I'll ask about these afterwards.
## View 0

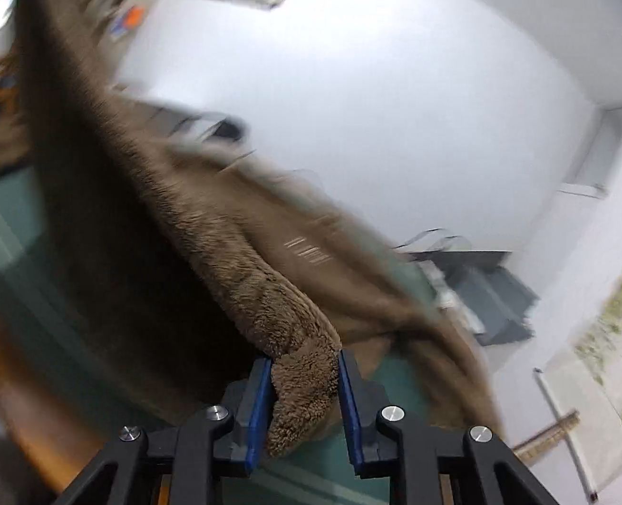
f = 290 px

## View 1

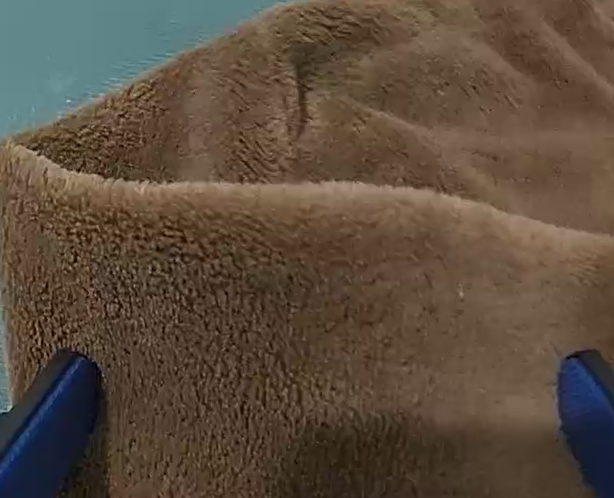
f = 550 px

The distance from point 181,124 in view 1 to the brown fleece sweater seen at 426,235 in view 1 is 0.07 m.
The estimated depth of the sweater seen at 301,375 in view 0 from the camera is 0.10 m.
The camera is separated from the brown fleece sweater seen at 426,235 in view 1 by 0.12 m.
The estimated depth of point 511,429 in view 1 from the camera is 0.11 m.
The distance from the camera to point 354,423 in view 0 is 0.07 m.
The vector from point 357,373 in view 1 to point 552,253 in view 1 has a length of 0.06 m.
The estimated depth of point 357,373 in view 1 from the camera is 0.11 m.
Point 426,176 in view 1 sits 0.14 m from the camera.
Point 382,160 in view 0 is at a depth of 2.10 m.
